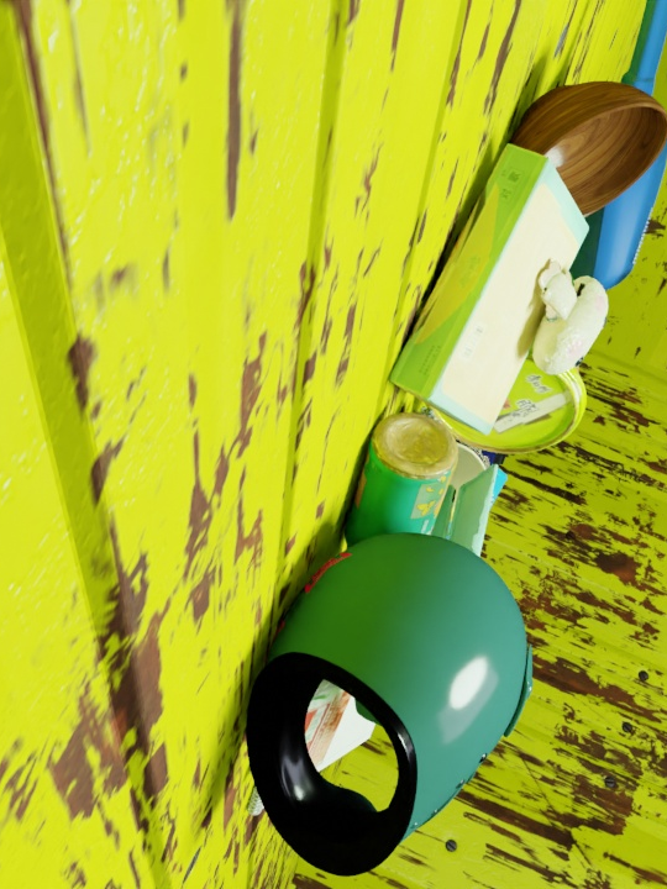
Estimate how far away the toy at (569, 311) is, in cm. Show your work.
Endpoints: (557, 262), (549, 374)
Real size ≈ 9.0 cm
Size in pixels = √((557 − 549)² + (374 − 262)²) = 112 px
Focal length ≈ 1130 px
Depth = focal length × real size ÷ size in pixels = 1130 × 9.0 ÷ 112 = 90.8 cm
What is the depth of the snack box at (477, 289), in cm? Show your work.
Endpoints: (552, 161), (431, 406)
Real size ≈ 21.1 cm
Size in pixels = √((552 − 431)² + (406 − 161)²) = 273 px
Depth = focal length × real size ÷ size in pixels = 1130 × 21.1 ÷ 273 = 87.3 cm
